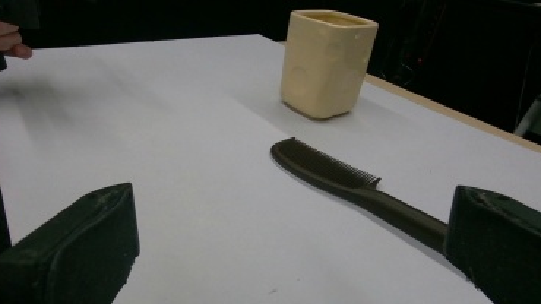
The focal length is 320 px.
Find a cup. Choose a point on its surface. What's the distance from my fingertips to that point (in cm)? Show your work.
Where the fingertips would meet: pixel (289, 193), depth ≈ 11.2 cm
Cup: pixel (329, 35), depth ≈ 32.5 cm
Ahead = object depth − fingertip depth = 32.5 − 11.2 = 21.3 cm
Right of the fingertips ≈ 5.8 cm
Down from the fingertips ≈ -14.9 cm
Distance = √(ahead² + right² + down²) = √(21.3² + 5.8² + (-14.9)²) = 26.6 cm
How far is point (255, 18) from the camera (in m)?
1.09
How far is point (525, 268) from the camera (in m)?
0.07
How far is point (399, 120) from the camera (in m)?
0.41
